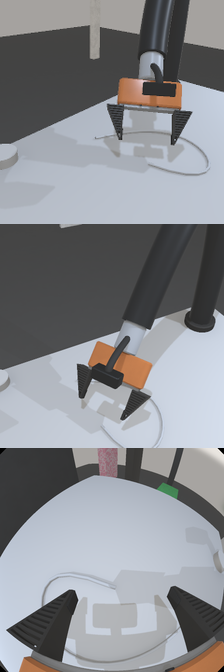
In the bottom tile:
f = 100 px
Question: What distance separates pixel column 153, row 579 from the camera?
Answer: Maybe 13.6 cm.

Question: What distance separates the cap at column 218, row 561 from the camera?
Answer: Maybe 12.9 cm.

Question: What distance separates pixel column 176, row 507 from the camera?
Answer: Maybe 21.7 cm.

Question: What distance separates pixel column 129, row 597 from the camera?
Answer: Maybe 12.7 cm.

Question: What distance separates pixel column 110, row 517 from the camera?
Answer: Maybe 18.9 cm.

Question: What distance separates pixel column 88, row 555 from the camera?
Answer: Maybe 15.4 cm.

